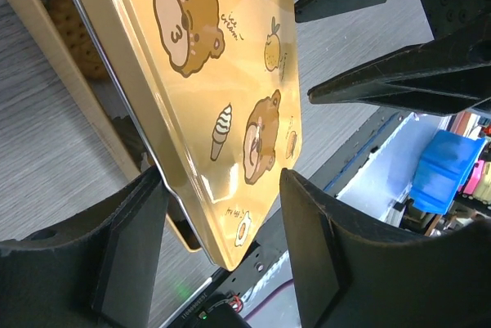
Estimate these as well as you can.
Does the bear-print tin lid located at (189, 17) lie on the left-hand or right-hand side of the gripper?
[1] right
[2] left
2
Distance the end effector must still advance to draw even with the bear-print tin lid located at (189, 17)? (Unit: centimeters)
1.8 centimeters
